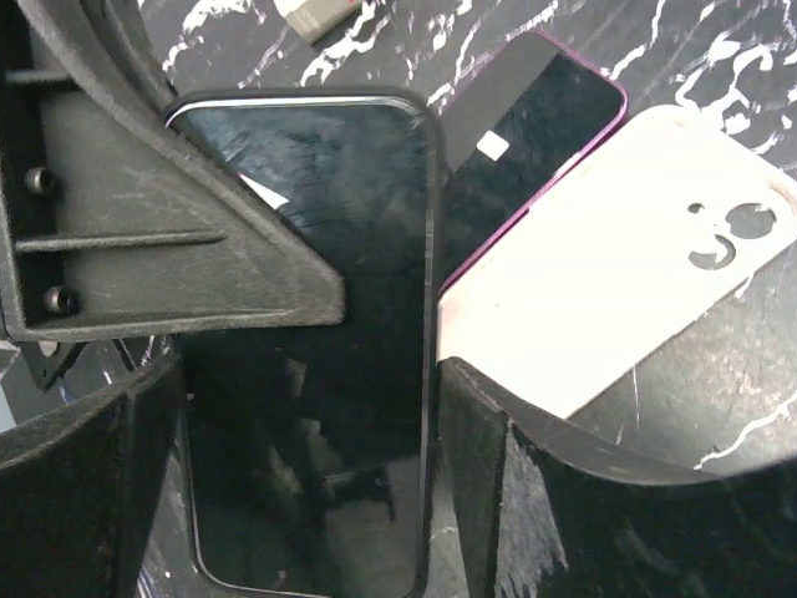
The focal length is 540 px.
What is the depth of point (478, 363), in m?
0.251
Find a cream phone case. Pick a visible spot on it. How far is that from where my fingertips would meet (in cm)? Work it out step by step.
Where the fingertips would meet: at (307, 368), depth ≈ 14.9 cm
Cream phone case: at (630, 248), depth ≈ 22.4 cm
Ahead = object depth − fingertip depth = 22.4 − 14.9 = 7.5 cm
Right of the fingertips ≈ 13.1 cm
Down from the fingertips ≈ -4.1 cm
Straight-line distance = √(ahead² + right² + down²) = √(7.5² + 13.1² + (-4.1)²) = 15.6 cm
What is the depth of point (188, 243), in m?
0.135
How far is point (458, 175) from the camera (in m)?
0.267
